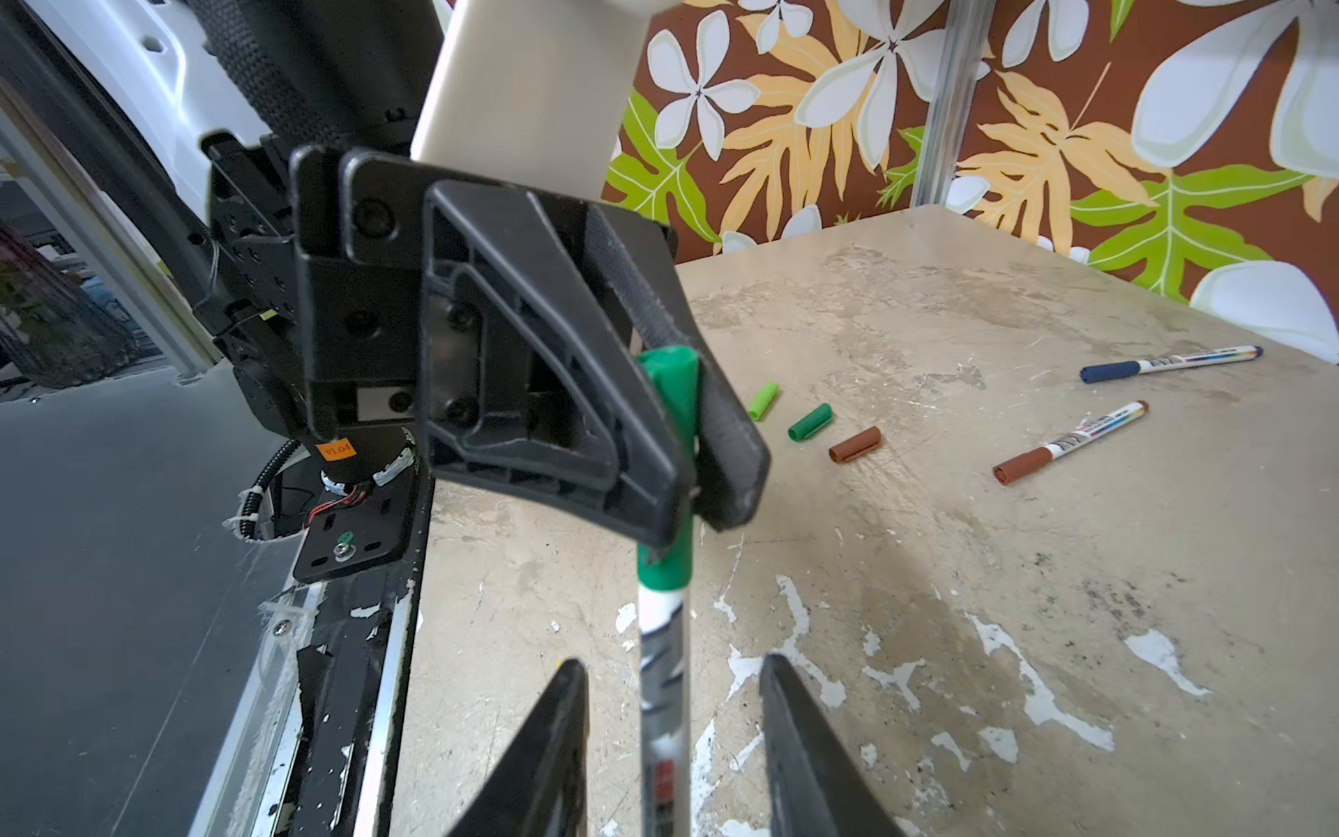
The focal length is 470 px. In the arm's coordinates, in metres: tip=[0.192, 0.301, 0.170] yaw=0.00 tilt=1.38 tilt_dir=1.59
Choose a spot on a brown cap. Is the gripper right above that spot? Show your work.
Brown cap: pixel (862, 443)
Where the gripper would land: (662, 684)
Gap right in the picture ≈ 0.134 m
Gap up in the picture ≈ 0.220 m
Picture right, in the arm's axes = (cos(yaw), sin(yaw)) = (cos(0.00), sin(0.00)) = (1.000, 0.000)
Picture up, in the arm's axes = (-sin(yaw), cos(yaw)) = (0.000, 1.000)
Move = gap right × picture right + gap up × picture up = 0.134 × (1.000, 0.000) + 0.220 × (0.000, 1.000) = (0.134, 0.220) m
New position = tip + move = (0.192, 0.301) + (0.134, 0.220) = (0.326, 0.521) m
Distance to move = √(0.134² + 0.220²) = 0.258 m
Lined up (within 0.02 m)? 0.258 ≥ 0.02, so no
